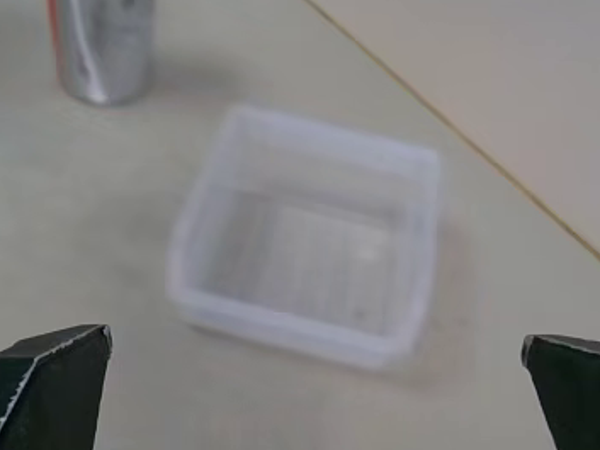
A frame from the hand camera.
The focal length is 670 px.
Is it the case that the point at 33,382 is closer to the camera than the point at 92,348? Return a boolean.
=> true
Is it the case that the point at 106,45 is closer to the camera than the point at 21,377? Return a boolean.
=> false
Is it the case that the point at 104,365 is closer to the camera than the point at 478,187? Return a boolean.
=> true
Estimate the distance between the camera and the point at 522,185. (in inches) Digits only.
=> 15.4
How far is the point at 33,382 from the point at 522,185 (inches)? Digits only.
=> 14.1
